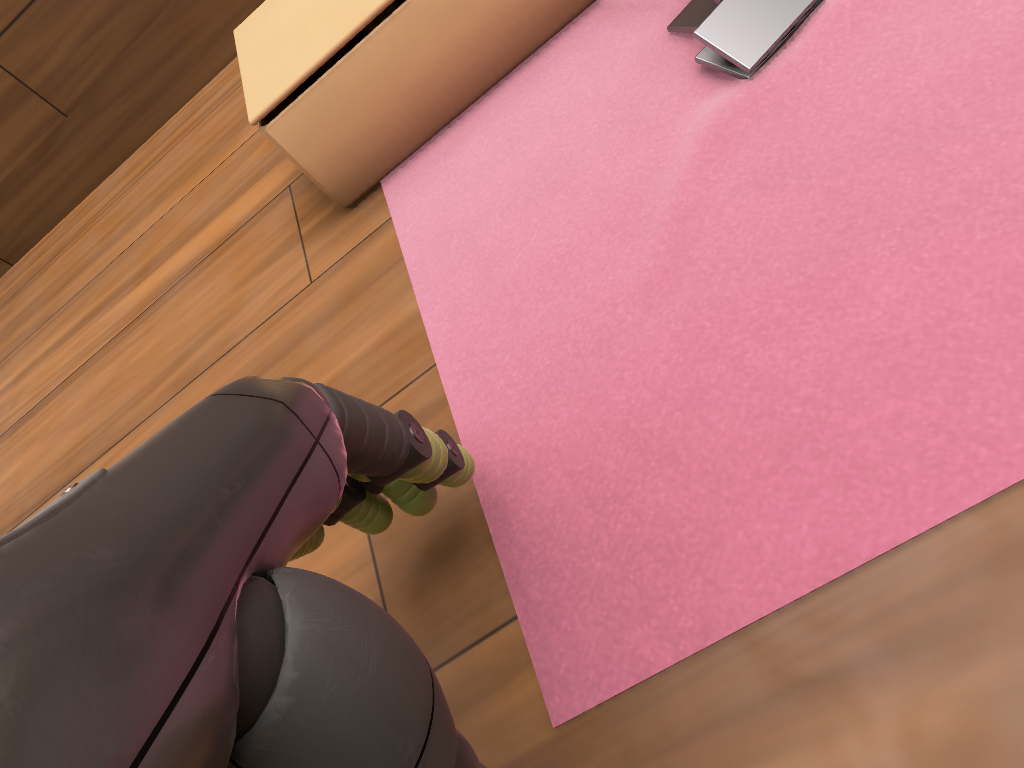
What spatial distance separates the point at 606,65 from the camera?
0.331 m

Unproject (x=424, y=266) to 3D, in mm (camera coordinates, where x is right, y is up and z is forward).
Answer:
(-43, 58, 329)

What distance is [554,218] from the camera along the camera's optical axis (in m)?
0.296

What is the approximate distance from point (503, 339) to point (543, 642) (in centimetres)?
12.3

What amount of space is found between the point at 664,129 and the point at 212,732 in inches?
10.90

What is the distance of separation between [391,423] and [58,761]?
111mm

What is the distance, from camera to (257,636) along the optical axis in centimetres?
8.8

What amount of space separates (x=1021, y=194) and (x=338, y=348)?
0.279 m

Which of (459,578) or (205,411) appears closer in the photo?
(205,411)

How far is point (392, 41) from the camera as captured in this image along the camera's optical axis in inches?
13.45

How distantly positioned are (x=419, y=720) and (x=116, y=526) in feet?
0.169

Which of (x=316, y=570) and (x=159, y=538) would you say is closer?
(x=159, y=538)

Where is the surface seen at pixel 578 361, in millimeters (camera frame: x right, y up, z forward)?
(25, 8, 249)

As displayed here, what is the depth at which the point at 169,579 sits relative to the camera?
79 mm

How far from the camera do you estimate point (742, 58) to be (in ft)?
0.876

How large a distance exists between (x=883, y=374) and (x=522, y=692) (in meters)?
0.141

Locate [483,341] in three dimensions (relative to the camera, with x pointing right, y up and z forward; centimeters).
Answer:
(-1.2, 1.8, 28.2)

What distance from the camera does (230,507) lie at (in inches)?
3.76

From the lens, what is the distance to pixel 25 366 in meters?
0.566

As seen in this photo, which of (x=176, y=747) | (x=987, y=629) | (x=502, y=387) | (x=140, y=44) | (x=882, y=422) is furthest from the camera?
(x=140, y=44)

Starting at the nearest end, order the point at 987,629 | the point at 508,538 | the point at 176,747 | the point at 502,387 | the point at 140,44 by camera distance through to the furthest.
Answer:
the point at 176,747 < the point at 987,629 < the point at 508,538 < the point at 502,387 < the point at 140,44

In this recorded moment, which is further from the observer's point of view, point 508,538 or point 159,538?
point 508,538

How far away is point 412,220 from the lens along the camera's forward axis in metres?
0.355
